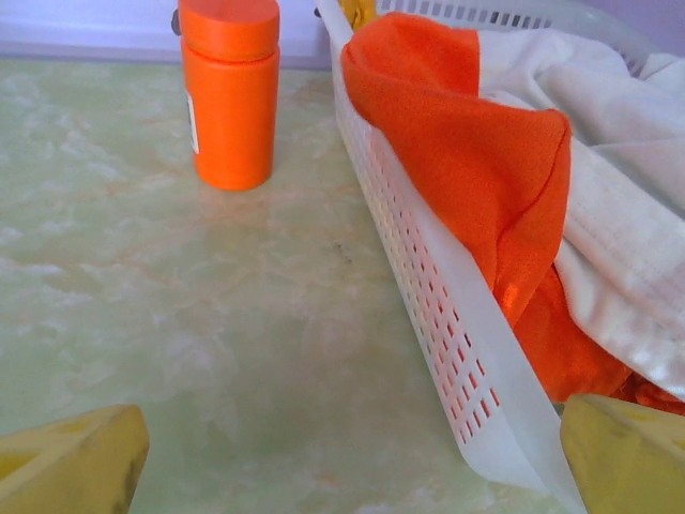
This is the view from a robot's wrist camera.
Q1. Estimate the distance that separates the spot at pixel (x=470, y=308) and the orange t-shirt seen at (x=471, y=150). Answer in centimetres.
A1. Roughly 4.8 cm in a straight line.

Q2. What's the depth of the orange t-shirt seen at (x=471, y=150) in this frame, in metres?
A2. Maybe 0.124 m.

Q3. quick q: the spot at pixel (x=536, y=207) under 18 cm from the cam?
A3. Yes

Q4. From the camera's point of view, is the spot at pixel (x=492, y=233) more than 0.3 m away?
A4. No

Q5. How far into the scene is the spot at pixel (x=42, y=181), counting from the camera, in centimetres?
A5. Looks like 25.4 cm.

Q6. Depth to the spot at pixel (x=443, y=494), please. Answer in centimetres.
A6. 18.4 cm, roughly.

